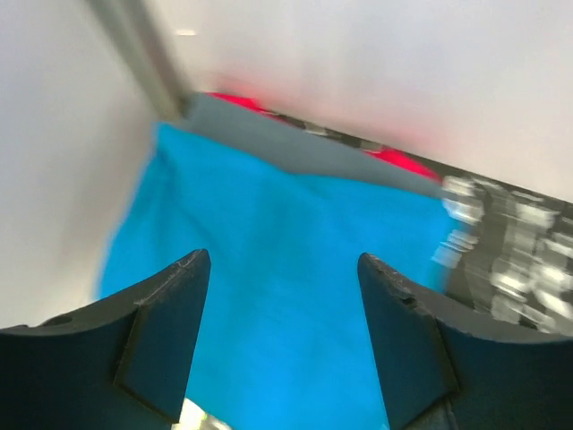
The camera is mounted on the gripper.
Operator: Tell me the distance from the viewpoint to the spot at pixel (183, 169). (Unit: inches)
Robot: 9.4 in.
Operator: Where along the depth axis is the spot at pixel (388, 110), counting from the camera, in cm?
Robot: 29.4 cm.
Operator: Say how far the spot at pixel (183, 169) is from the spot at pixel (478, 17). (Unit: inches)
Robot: 7.7 in.
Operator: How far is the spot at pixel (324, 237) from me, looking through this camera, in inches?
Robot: 9.5 in.
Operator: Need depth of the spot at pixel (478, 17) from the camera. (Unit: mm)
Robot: 184 mm.
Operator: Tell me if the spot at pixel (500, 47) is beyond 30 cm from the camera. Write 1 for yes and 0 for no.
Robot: 0
